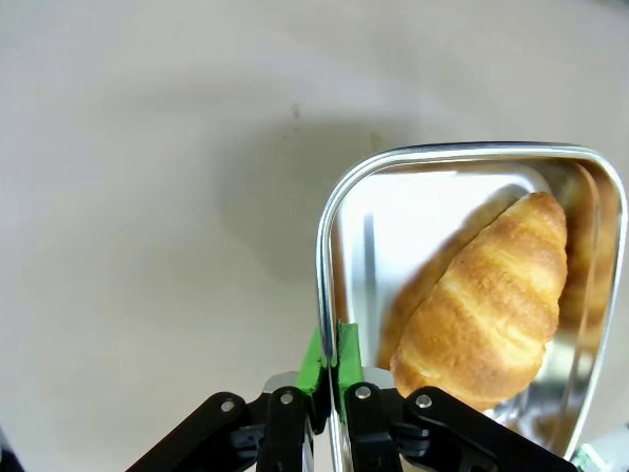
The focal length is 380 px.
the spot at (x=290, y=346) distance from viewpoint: 283 mm
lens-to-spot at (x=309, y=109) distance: 244 mm
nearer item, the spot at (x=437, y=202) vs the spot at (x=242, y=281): The spot at (x=437, y=202)
